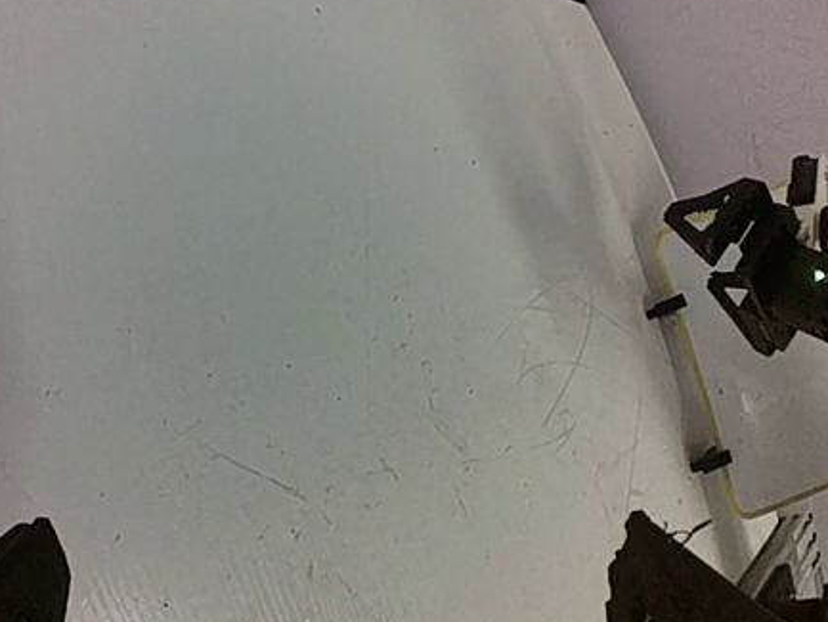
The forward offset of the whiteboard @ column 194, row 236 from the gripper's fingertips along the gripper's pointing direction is 0.254m.
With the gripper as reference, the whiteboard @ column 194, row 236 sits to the left.
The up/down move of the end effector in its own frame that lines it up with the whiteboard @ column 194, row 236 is 0.064m down.
